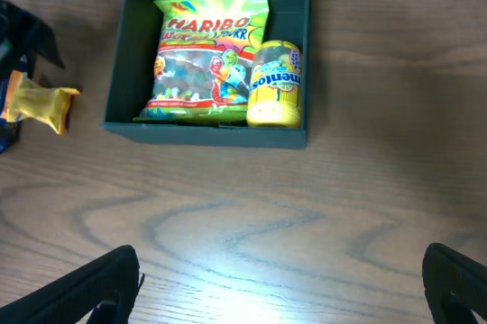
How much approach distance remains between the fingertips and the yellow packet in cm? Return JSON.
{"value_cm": 26.9}
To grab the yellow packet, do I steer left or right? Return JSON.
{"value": "left"}
